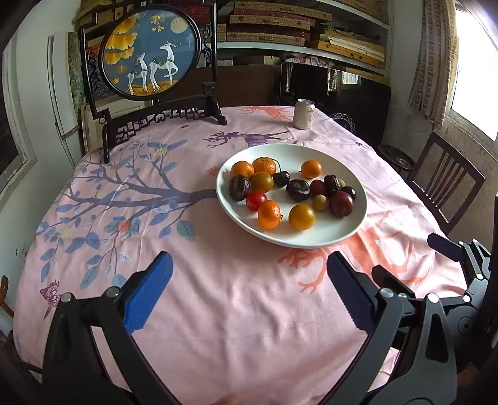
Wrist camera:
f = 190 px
Input: Would turning the camera to the left make the white plate located at [329, 230] drift toward the edge of the frame?
Options: yes | no
Output: yes
Input: First claim: the smooth orange fruit located at [268, 211] is not nearer the camera than the can located at [305, 107]. Second claim: the can located at [305, 107] is not nearer the camera than the smooth orange fruit located at [268, 211]. Which is accurate, the second claim or the first claim?
Options: the first claim | the second claim
Output: the second claim
Input: If you swept your eyes down from the top edge of the picture, which of the can located at [305, 107] or the smooth orange fruit located at [268, 211] would you come to first?
Options: the can | the smooth orange fruit
Output: the can
Input: If someone claimed the smooth orange fruit located at [268, 211] is larger than the can located at [305, 107], would they be in error?
Options: yes | no
Output: yes
